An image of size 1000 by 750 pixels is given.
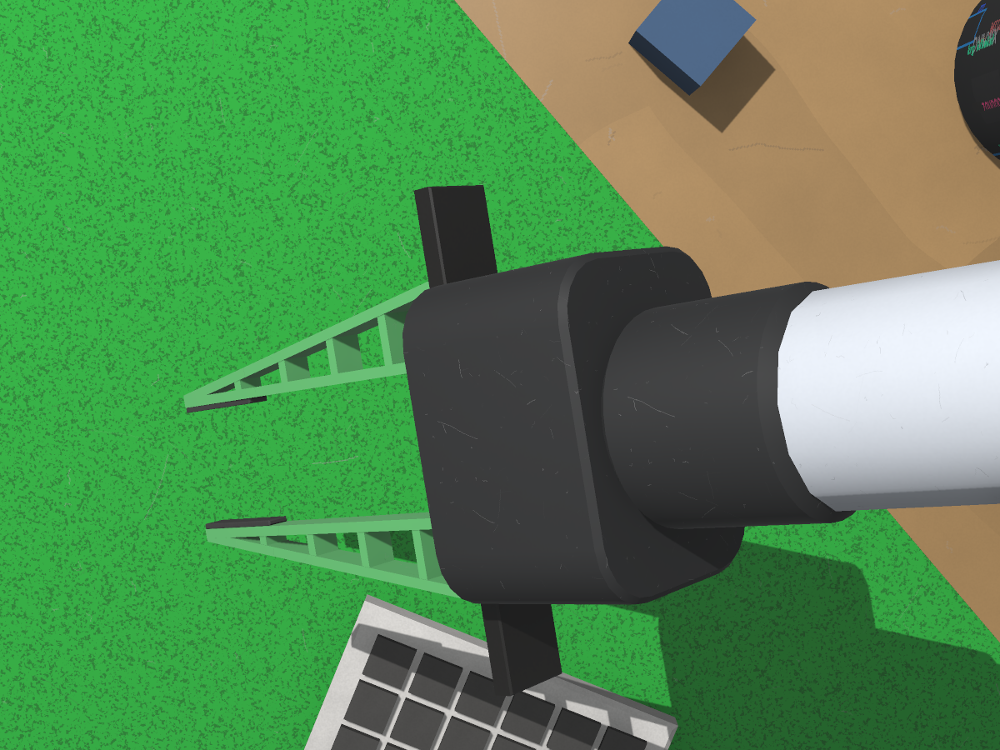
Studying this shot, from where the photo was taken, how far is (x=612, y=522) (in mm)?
295

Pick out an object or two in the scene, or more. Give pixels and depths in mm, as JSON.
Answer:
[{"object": "cube", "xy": [691, 37], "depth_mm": 498}]

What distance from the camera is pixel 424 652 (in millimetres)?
534

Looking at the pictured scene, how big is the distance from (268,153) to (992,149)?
10.69 inches

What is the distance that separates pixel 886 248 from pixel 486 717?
23.5 centimetres

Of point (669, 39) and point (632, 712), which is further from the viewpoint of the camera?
point (632, 712)

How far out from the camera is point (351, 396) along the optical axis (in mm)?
540

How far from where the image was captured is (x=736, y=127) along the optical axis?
531 millimetres

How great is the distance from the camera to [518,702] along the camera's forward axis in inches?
21.00

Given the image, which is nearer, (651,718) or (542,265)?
(542,265)

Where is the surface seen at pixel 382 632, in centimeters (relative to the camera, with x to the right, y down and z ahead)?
(-4.5, 9.8, 53.4)

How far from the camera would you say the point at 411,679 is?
0.536m

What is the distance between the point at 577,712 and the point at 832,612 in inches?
4.23

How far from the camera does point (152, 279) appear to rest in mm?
537

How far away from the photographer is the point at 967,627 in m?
0.548

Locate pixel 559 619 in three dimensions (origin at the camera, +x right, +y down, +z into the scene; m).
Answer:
(0.023, 0.096, 0.548)

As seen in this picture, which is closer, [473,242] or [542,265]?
[542,265]

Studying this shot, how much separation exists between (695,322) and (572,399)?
30mm
